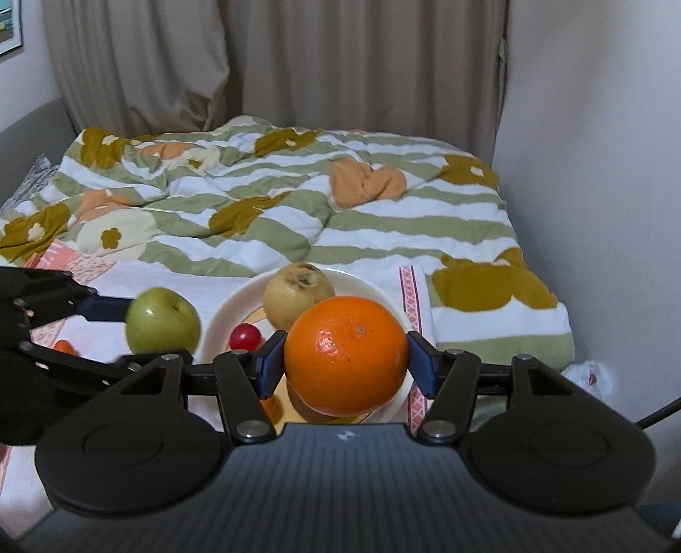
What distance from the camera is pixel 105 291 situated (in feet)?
1.142

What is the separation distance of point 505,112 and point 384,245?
0.811 meters

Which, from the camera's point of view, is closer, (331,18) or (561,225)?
(561,225)

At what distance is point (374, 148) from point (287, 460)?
111.6 cm

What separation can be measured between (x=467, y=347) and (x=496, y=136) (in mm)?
1030

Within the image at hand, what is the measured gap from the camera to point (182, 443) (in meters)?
0.047

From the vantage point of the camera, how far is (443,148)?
1.093 metres

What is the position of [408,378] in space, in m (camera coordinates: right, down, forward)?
(0.053, 0.096, 0.245)

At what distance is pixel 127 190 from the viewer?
0.830 metres

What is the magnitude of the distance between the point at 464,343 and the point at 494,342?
4.7 centimetres

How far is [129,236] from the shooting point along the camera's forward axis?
2.298ft

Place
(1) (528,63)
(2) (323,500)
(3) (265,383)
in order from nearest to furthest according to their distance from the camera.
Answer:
(2) (323,500)
(3) (265,383)
(1) (528,63)

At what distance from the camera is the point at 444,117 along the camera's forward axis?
48.97 inches

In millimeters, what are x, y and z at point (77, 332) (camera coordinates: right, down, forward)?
(-350, 93, 298)

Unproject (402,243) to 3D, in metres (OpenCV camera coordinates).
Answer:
(0.130, -0.040, 0.705)

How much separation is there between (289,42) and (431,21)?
0.576m

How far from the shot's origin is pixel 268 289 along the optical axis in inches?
11.50

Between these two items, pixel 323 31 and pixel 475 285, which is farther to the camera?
pixel 323 31

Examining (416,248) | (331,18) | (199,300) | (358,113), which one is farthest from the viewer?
(358,113)

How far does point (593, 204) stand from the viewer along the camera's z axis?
57.0 centimetres

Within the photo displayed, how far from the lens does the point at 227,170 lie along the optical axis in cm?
98.7

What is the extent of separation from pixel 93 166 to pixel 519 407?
1.306 metres

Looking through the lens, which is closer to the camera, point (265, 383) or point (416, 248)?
point (265, 383)
